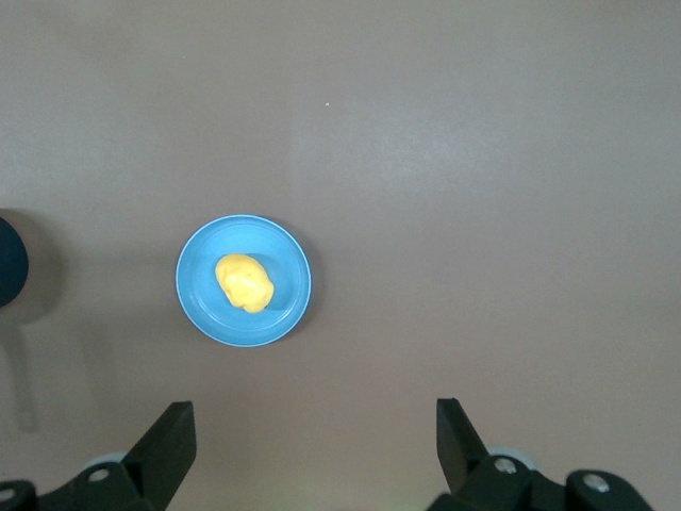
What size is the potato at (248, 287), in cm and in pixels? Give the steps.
Physical span ~ 9.2 cm
Edges: (228, 254), (262, 310)
Span in pixels = sqrt((262 - 228)**2 + (310 - 254)**2) = 66 px
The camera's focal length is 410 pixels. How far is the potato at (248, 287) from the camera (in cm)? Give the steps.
Depth = focal length * physical span / span in pixels = 410 * 9.2 / 66 = 57.2 cm
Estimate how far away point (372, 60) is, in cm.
57.2
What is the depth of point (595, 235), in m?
0.611
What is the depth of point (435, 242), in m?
0.614
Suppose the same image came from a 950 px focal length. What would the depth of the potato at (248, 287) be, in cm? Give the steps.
Depth = focal length * physical span / span in pixels = 950 * 9.2 / 66 = 132.4 cm
